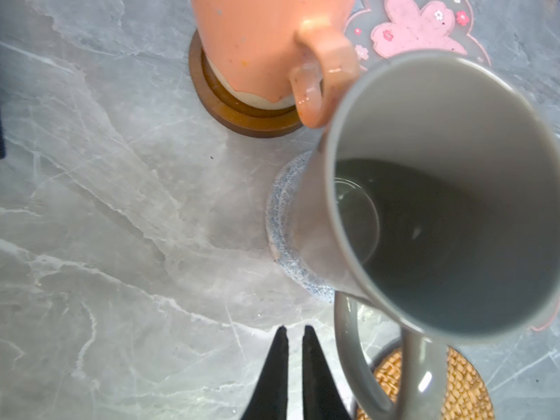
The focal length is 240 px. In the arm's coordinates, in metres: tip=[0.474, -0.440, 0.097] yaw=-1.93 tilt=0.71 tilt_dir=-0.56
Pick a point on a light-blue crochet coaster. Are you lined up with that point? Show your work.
Light-blue crochet coaster: pixel (286, 184)
Going straight down, the gripper lands at: (274, 308)
Error right in the image ≈ 0.007 m
Error up in the image ≈ 0.084 m
Image right, in the arm's axes = (cos(yaw), sin(yaw)) = (cos(-1.93), sin(-1.93)) = (-0.352, -0.936)
Image up, in the arm's axes = (-sin(yaw), cos(yaw)) = (0.936, -0.352)
Move = error right × image right + error up × image up = 0.007 × (-0.352, -0.936) + 0.084 × (0.936, -0.352) = (0.076, -0.036) m
Goal = tip + move = (0.474, -0.440) + (0.076, -0.036) = (0.550, -0.476) m
Length of the move = √(0.076² + (-0.036)²) = 0.084 m
Lined up (within 0.02 m)? 0.084 ≥ 0.02, so no
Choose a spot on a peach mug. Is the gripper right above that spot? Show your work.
Peach mug: pixel (270, 42)
Going straight down, the gripper lands at: (274, 308)
Error right in the image ≈ -0.013 m
Error up in the image ≈ 0.123 m
Image right, in the arm's axes = (cos(yaw), sin(yaw)) = (cos(-1.93), sin(-1.93)) = (-0.352, -0.936)
Image up, in the arm's axes = (-sin(yaw), cos(yaw)) = (0.936, -0.352)
Move = error right × image right + error up × image up = -0.013 × (-0.352, -0.936) + 0.123 × (0.936, -0.352) = (0.120, -0.031) m
Goal = tip + move = (0.474, -0.440) + (0.120, -0.031) = (0.594, -0.471) m
Length of the move = √(0.120² + (-0.031)²) = 0.124 m
Lined up (within 0.02 m)? 0.124 ≥ 0.02, so no
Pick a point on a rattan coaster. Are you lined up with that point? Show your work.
Rattan coaster: pixel (468, 404)
Going straight down, the gripper lands at: (274, 308)
Error right in the image ≈ 0.142 m
Error up in the image ≈ -0.066 m
Image right, in the arm's axes = (cos(yaw), sin(yaw)) = (cos(-1.93), sin(-1.93)) = (-0.352, -0.936)
Image up, in the arm's axes = (-sin(yaw), cos(yaw)) = (0.936, -0.352)
Move = error right × image right + error up × image up = 0.142 × (-0.352, -0.936) + (-0.066) × (0.936, -0.352) = (-0.112, -0.110) m
Goal = tip + move = (0.474, -0.440) + (-0.112, -0.110) = (0.362, -0.550) m
Length of the move = √((-0.112)² + (-0.110)²) = 0.157 m
Lined up (within 0.02 m)? 0.157 ≥ 0.02, so no
